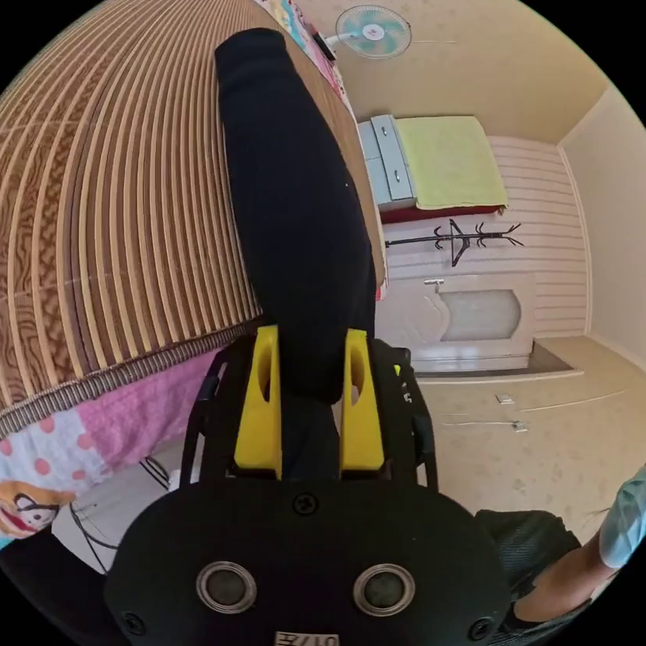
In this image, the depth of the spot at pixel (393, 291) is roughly 2.26 m.
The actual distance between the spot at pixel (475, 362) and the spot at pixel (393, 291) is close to 1.23 m.
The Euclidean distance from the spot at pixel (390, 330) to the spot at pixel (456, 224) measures 1.32 m.
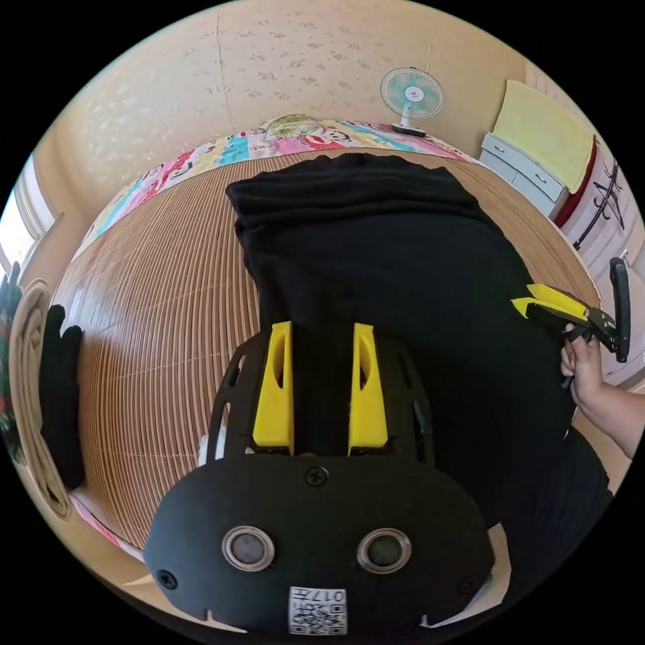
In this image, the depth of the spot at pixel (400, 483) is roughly 0.04 m.
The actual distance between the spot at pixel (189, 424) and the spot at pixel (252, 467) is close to 0.14 m.
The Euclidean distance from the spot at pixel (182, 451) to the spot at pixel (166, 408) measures 0.04 m.
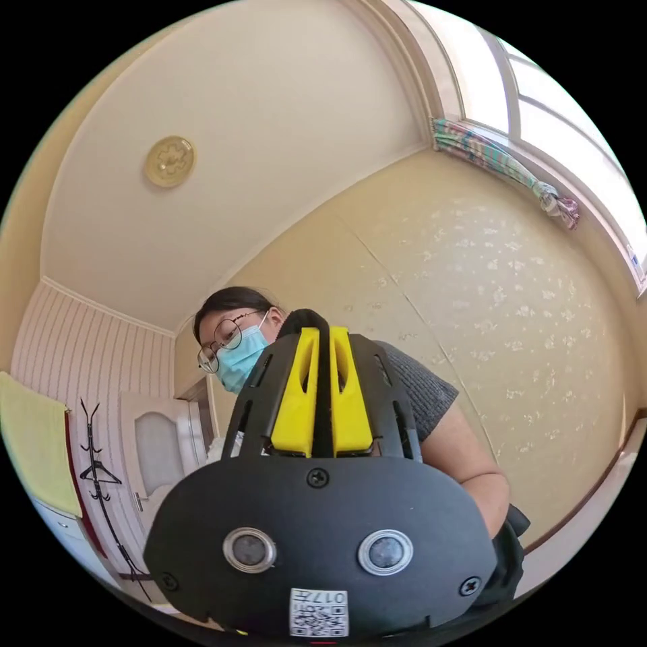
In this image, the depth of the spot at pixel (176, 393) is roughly 1.86 m.
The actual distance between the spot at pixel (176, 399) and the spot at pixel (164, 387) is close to 0.21 m.
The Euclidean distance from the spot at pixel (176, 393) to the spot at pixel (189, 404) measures 0.22 m.
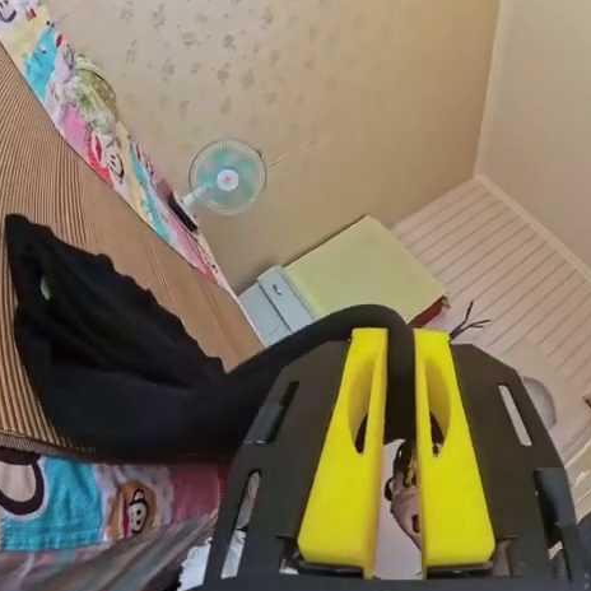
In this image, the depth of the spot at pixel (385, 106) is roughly 2.19 m.
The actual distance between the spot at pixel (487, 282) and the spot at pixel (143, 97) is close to 2.79 m.
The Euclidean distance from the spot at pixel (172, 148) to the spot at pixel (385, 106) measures 1.35 m.
